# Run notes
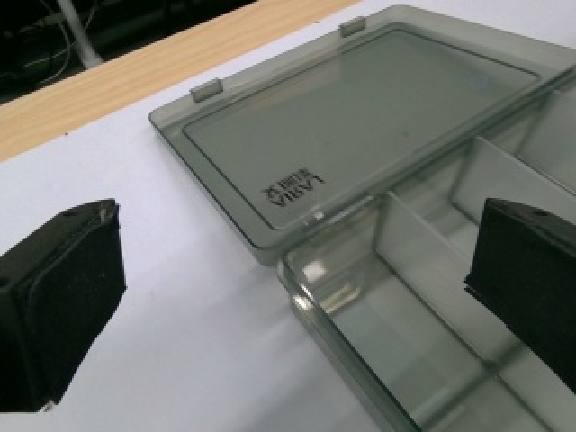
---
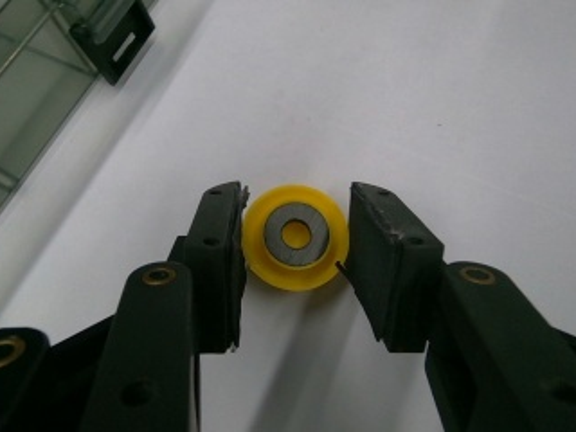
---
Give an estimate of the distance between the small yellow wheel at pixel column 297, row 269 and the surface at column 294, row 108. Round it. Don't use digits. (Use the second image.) six centimetres
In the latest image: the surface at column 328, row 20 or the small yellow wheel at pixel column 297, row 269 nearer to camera the small yellow wheel at pixel column 297, row 269
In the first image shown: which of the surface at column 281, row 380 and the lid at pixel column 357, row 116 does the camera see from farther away the lid at pixel column 357, row 116
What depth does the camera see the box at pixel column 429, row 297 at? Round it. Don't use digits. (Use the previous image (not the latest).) sixteen centimetres
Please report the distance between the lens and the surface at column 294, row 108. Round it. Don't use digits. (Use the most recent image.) thirteen centimetres
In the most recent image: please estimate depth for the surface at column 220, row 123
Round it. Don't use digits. thirteen centimetres
